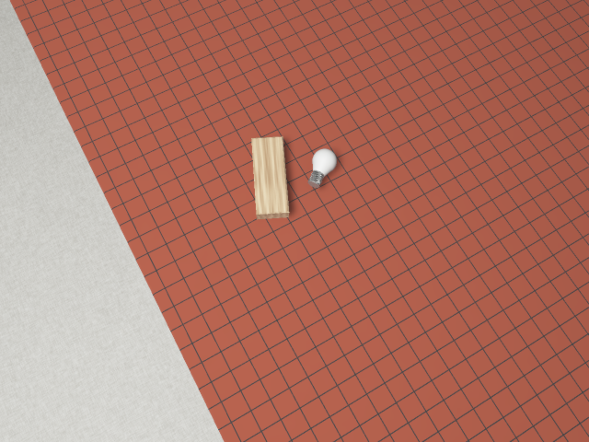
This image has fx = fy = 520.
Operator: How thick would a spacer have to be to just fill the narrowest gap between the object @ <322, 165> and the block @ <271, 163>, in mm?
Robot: 19 millimeters
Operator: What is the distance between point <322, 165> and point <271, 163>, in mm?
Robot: 46 millimeters
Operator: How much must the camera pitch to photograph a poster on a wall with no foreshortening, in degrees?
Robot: 71°
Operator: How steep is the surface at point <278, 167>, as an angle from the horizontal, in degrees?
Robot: 0°
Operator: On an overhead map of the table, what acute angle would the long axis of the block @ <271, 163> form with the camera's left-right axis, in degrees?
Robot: 85°
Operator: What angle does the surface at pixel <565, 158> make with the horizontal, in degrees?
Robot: 0°
